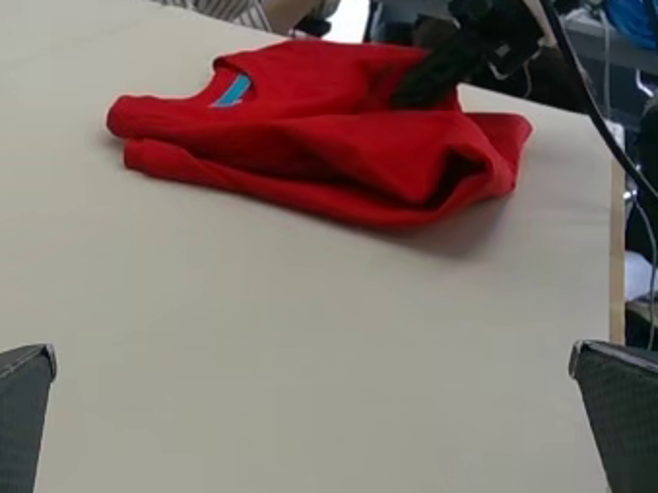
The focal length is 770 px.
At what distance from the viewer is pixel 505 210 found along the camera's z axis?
0.452 m

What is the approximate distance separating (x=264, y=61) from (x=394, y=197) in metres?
0.171

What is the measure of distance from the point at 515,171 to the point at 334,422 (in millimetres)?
271

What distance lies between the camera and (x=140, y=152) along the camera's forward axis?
1.328ft

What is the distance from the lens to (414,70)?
495 mm

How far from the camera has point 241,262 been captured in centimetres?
34.4

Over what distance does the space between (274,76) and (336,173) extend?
0.124 meters

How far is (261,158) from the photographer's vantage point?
419mm

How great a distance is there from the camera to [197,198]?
0.390m

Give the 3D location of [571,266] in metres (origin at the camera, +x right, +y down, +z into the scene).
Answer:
(0.123, 0.011, 0.410)

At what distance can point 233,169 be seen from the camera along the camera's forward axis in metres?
0.406

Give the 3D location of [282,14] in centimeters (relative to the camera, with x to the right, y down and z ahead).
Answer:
(-6.0, -28.8, 97.3)

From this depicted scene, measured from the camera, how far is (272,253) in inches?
14.04

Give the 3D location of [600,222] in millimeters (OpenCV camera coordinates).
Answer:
(155, -13, 462)

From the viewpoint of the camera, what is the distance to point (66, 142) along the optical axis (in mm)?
422

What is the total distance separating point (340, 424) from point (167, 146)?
211 mm
